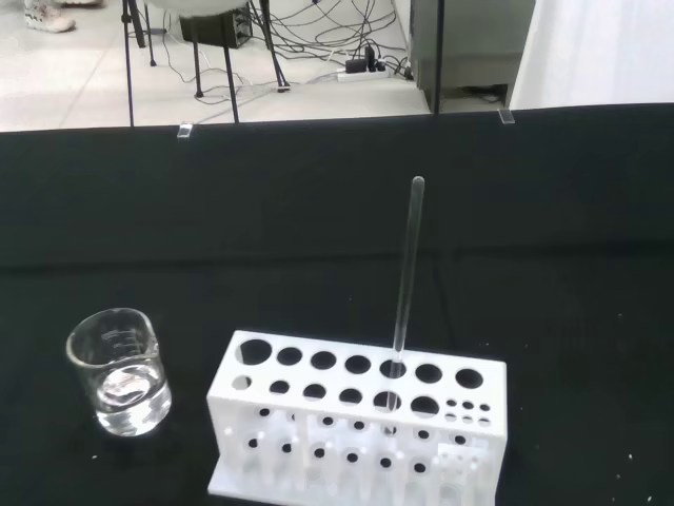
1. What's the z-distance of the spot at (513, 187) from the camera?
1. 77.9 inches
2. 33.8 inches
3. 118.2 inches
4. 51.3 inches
2. 33.8 inches
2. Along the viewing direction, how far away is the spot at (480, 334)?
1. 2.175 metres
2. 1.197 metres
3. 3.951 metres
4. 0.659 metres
4. 0.659 metres
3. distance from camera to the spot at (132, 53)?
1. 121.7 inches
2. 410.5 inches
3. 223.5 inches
1. 121.7 inches
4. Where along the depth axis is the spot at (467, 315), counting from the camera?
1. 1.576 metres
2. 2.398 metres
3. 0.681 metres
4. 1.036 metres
3. 0.681 metres
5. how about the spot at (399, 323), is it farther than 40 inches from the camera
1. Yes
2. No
2. No
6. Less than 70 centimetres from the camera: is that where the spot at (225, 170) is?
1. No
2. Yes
1. No
